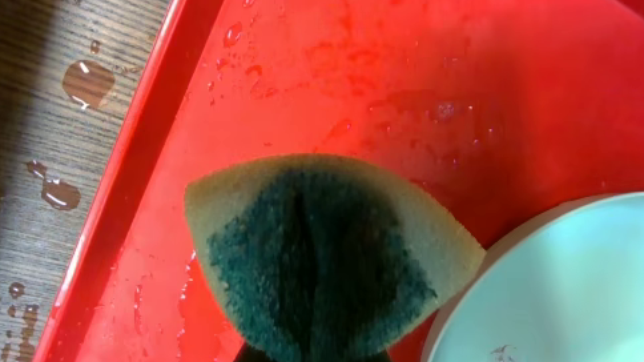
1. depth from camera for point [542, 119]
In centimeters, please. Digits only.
18
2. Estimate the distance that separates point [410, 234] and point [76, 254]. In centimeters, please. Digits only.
13
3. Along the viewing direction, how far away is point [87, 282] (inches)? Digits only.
7
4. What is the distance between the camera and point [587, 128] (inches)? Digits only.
7
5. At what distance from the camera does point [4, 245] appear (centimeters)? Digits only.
17
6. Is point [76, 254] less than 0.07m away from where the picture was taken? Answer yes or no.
No.
